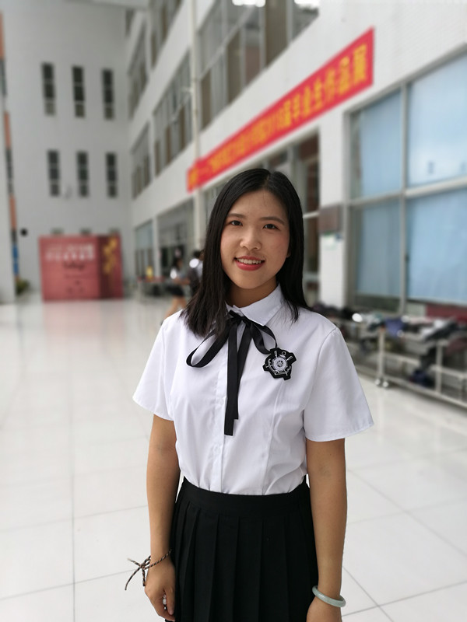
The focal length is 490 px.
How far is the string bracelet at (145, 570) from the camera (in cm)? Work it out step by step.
Edge pixels: (124, 590), (170, 552)
True size ≈ 12.6 cm
Size in the image = sqrt((170 - 124)^2 + (590 - 552)^2) = 60 px
Distance = focal length * true size / size in the image = 490 * 12.6 / 60 = 102.9 cm
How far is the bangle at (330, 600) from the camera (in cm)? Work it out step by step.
Edge pixels: (312, 591), (345, 604)
True size ≈ 7.3 cm
Size in the image = sqrt((345 - 312)^2 + (604 - 591)^2) = 35 px
Distance = focal length * true size / size in the image = 490 * 7.3 / 35 = 102.2 cm
